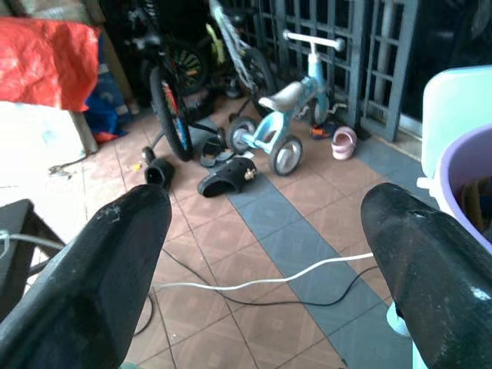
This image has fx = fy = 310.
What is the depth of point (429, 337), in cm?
6.9
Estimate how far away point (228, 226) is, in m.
1.20
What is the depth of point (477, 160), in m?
0.47
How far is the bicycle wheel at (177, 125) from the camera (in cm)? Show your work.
Actual span: about 41.9 cm
Edge pixels: (154, 68), (190, 158)
Apparent span = sqrt((190 - 154)^2 + (158 - 68)^2) = 97 px
Distance from the camera = focal length * actual span / apparent span = 310 * 41.9 / 97 = 133.9 cm
